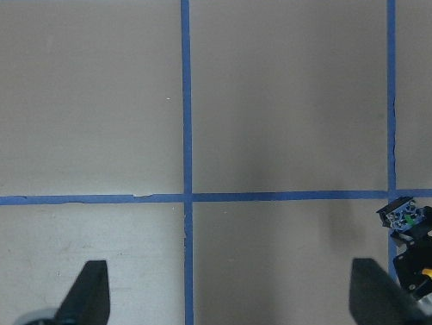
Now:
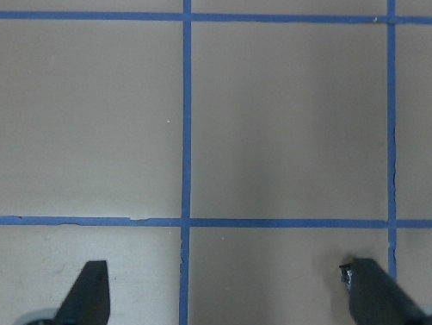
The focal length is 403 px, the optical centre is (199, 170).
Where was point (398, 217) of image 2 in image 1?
[397, 187]
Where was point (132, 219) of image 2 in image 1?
[135, 196]
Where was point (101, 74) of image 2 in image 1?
[99, 52]
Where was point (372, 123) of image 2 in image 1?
[371, 95]
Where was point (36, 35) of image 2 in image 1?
[33, 14]
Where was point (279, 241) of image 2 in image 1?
[280, 214]
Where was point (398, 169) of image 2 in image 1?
[398, 140]
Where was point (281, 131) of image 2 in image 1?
[281, 105]
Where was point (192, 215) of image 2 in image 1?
[194, 191]
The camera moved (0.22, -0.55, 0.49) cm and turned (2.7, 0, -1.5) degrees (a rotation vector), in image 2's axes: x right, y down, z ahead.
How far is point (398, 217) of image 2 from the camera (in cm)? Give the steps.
In image 1: (397, 187)
Lens distortion: small
With the camera's turn undone = (397, 187) rotated by (-2.7, 0, 1.5) degrees = (397, 211)
Shift in y = 211 - 217 = -6 px, too small to triangulate
Depth ≈ 46.1 cm
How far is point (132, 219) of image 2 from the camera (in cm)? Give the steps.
In image 1: (135, 196)
Lens distortion: small
With the camera's turn undone = (135, 196) rotated by (-2.7, 0, 1.5) degrees = (134, 213)
Shift in y = 213 - 219 = -6 px, too small to triangulate
Depth ≈ 45.6 cm
